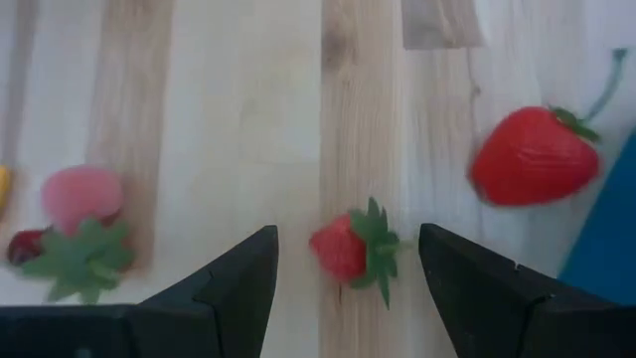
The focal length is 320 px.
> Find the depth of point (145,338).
1.5 inches
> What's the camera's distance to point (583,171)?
4.8 inches
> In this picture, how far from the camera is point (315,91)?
6.7 inches
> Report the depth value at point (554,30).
6.3 inches
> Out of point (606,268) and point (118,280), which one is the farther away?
point (118,280)
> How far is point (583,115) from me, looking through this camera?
6.0 inches
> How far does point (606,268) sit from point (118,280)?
8.9 inches
